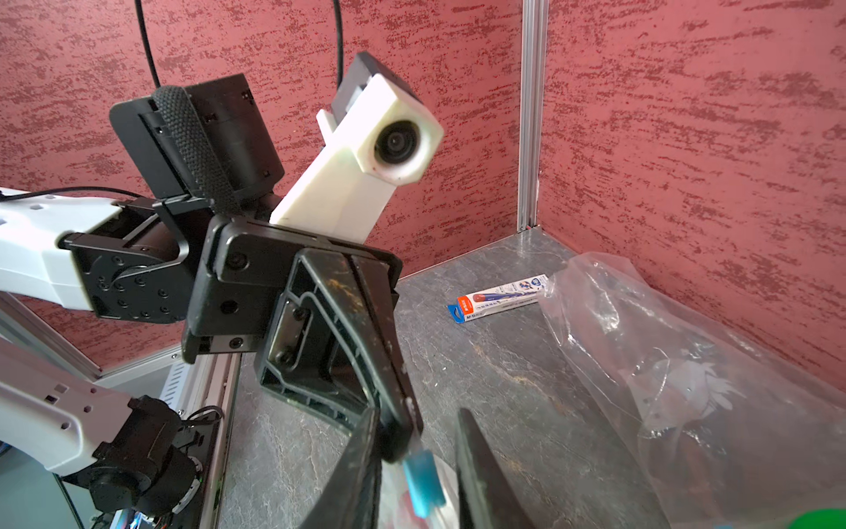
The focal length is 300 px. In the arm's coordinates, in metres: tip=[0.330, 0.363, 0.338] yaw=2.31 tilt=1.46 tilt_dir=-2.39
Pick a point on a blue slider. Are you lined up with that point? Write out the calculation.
Blue slider: pixel (424, 480)
Where the gripper would land, going straight down: (419, 428)
Offset right in the image ≈ 0.001 m
Offset up in the image ≈ -0.013 m
Image right, in the arm's axes = (cos(yaw), sin(yaw)) = (cos(2.31), sin(2.31)) = (-0.674, 0.739)
Image up, in the arm's axes = (-sin(yaw), cos(yaw)) = (-0.739, -0.674)
Move = offset right * image right + offset up * image up = 0.001 * (-0.674, 0.739) + (-0.013) * (-0.739, -0.674) = (0.009, 0.010) m
New position = tip + move = (0.330, 0.363) + (0.009, 0.010) = (0.339, 0.373) m
Length of the move = sqrt(0.009^2 + 0.010^2) = 0.013 m
Lined up (within 0.02 m)? 0.013 < 0.02, so yes
